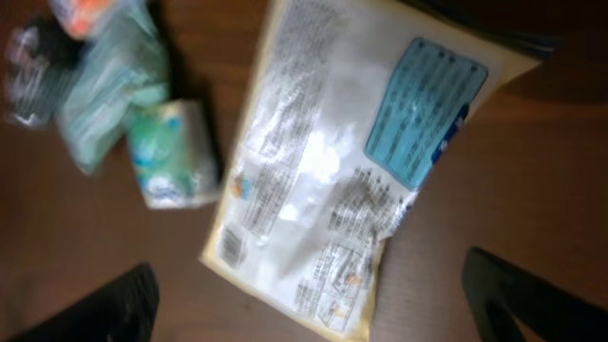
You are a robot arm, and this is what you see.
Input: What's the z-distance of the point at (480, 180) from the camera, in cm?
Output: It's 17.7 centimeters away.
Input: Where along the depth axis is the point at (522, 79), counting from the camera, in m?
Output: 0.160 meters or so.
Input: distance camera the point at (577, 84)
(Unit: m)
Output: It's about 0.153 meters away.
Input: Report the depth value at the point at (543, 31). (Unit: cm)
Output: 15.3 centimeters from the camera.
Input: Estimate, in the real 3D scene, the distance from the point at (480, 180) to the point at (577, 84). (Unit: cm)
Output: 6.5 centimeters
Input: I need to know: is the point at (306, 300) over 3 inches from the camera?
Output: Yes
